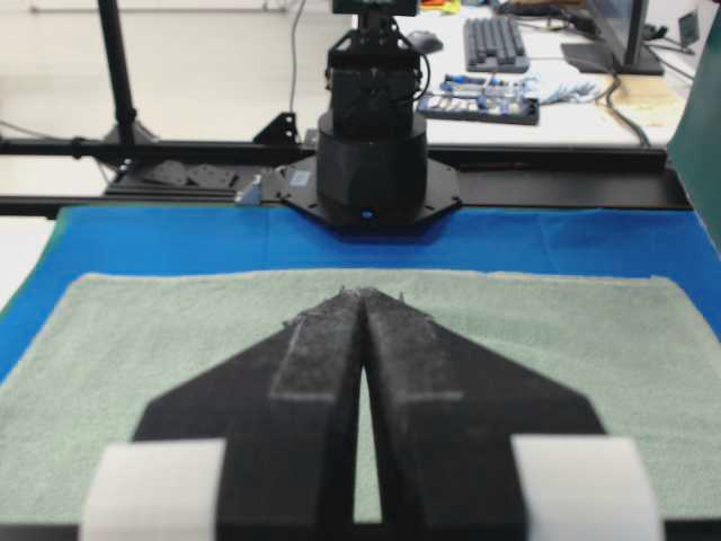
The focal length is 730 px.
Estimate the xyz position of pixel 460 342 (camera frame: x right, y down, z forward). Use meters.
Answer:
(0.018, 0.010, 0.124)

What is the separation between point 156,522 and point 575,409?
5.0cm

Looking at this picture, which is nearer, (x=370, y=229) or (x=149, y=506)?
(x=149, y=506)

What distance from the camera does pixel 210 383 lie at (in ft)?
0.311

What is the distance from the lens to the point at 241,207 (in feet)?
2.530

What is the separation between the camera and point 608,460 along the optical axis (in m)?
0.079

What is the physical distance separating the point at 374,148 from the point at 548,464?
0.623 metres

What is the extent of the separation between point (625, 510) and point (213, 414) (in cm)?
4.7

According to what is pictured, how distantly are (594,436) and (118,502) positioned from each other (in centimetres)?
5.2

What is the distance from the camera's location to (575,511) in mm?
78

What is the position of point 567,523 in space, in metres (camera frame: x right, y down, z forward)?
(0.023, 0.026, 0.079)

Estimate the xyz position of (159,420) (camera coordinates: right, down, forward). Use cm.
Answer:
(-2.2, 1.6, 8.2)

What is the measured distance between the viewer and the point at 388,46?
64.2 cm

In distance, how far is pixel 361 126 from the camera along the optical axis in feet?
2.237

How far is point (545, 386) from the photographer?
0.316ft

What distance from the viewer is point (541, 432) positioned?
0.082 metres

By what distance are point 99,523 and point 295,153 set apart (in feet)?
2.620

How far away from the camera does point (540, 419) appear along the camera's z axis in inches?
3.38
